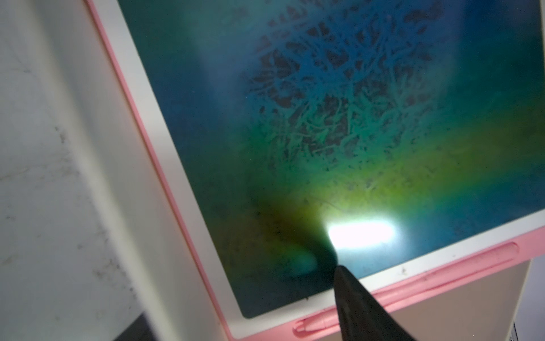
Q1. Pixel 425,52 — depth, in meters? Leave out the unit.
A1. 0.085

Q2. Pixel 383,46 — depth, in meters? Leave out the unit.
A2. 0.084

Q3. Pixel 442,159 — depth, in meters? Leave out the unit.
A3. 0.091

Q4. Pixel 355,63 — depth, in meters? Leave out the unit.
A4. 0.084

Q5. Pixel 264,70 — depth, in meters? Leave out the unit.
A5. 0.084

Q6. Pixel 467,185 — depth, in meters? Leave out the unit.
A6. 0.094

